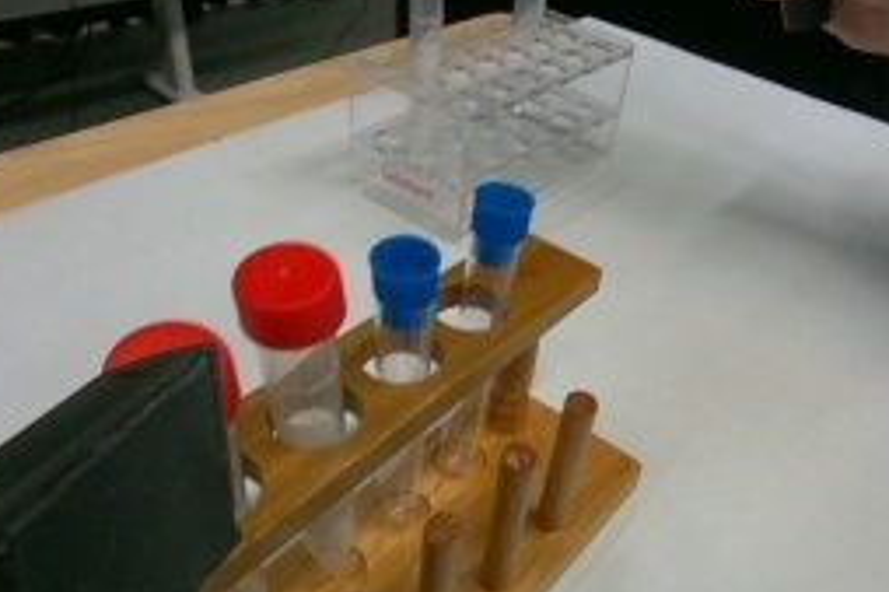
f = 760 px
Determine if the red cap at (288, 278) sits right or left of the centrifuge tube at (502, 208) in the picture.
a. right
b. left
b
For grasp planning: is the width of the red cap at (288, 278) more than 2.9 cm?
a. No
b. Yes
a
